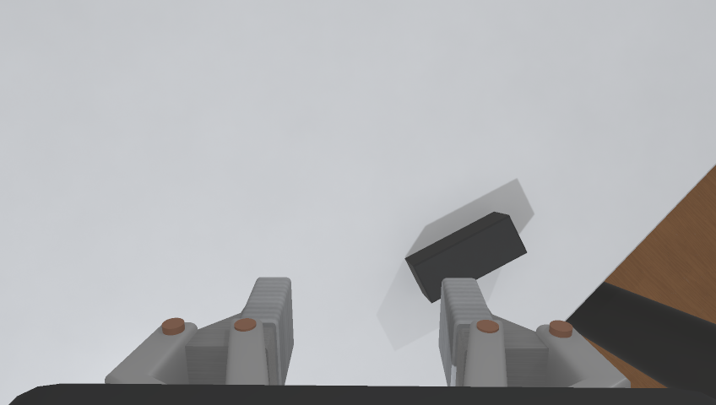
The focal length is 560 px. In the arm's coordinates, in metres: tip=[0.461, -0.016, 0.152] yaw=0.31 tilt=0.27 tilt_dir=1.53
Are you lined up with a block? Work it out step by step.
Block: pixel (466, 253)
Where the gripper would land: (332, 223)
Offset right in the picture ≈ 0.088 m
Offset up in the picture ≈ -0.018 m
Picture right, in the arm's axes = (cos(yaw), sin(yaw)) = (cos(0.31), sin(0.31)) = (0.952, 0.305)
Picture up, in the arm's axes = (-sin(yaw), cos(yaw)) = (-0.305, 0.952)
Move = offset right * picture right + offset up * picture up = 0.088 * (0.952, 0.305) + (-0.018) * (-0.305, 0.952) = (0.089, 0.010) m
Goal = tip + move = (0.461, -0.016) + (0.089, 0.010) = (0.550, -0.006) m
Length of the move = sqrt(0.089^2 + 0.010^2) = 0.090 m
Lined up (within 0.02 m)? 0.090 >= 0.02, so no
